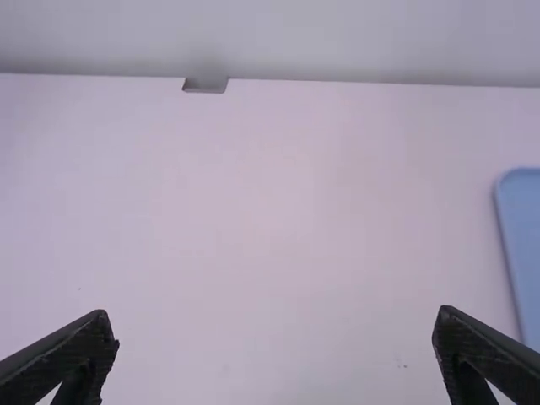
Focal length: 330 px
Give me the side offset to the blue tray near (528,254), measured from the fingertips.
[A] 23.9 cm to the left
[B] 23.9 cm to the right
[B] 23.9 cm to the right
After a 10 cm push forward along its pointing axis, is the end effector still shy of the blue tray near (528,254)?
[A] Yes
[B] No
[A] Yes
